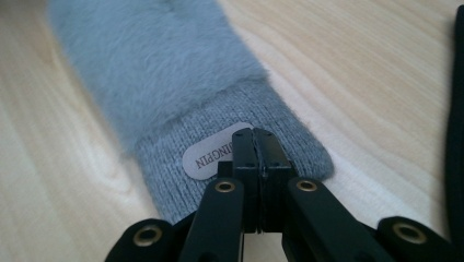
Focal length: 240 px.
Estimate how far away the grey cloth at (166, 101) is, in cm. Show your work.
Real span ≈ 10.0 cm
Endpoints: (116, 131), (250, 52)
Span in pixels = √((250 - 116)² + (131 - 52)²) = 156 px
Distance = focal length · real span / span in pixels = 240 · 10.0 / 156 = 15.4 cm
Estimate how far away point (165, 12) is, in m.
0.172
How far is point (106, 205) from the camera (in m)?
0.130
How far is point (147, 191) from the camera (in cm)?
12.1
